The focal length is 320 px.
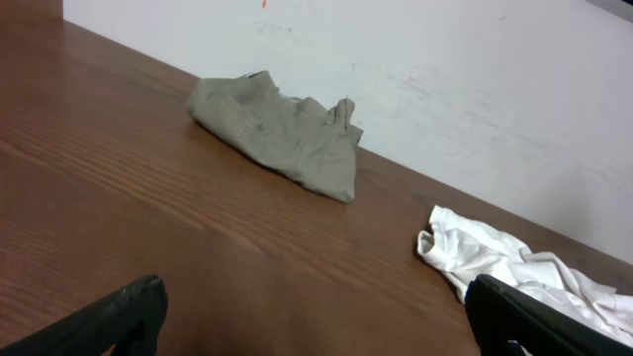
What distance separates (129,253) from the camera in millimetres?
271

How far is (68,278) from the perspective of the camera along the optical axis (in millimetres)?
236

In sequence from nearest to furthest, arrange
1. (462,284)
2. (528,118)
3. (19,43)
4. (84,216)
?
(84,216)
(462,284)
(19,43)
(528,118)

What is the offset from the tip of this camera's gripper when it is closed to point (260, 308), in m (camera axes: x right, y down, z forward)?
(-0.049, 0.078, 0.181)

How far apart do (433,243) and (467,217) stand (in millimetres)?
162

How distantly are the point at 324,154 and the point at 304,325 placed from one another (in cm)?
24.3

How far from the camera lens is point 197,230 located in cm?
31.7

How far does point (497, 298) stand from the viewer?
8.2 cm

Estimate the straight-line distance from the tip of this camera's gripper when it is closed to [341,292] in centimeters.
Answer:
24.3

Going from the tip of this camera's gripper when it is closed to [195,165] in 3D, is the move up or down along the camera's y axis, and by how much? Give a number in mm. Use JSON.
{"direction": "up", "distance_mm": 50}

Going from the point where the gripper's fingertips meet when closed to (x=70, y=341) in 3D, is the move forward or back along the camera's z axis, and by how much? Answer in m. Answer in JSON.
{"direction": "back", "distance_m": 0.036}

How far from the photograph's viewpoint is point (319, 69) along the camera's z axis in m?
0.57

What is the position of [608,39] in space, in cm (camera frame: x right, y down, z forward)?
(44.7, -21.6, 49.1)

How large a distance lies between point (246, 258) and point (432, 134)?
43.4 cm

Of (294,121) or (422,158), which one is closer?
(294,121)

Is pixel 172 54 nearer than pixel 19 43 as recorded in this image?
No

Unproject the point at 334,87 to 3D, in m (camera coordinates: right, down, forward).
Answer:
(0.029, -0.167, 0.585)

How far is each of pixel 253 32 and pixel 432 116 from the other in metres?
0.35

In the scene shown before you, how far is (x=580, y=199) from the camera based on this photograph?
2.032ft

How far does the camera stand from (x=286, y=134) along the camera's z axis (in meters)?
0.46

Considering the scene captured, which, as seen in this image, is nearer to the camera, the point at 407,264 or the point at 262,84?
the point at 407,264

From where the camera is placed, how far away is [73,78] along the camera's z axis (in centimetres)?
45.1

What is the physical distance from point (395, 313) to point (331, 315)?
0.237 ft

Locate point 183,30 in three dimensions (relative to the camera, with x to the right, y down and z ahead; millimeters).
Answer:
(-245, -269, 577)

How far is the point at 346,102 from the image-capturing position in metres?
0.49

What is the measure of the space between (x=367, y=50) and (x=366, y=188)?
9.30 inches

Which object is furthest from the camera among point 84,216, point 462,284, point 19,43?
point 19,43
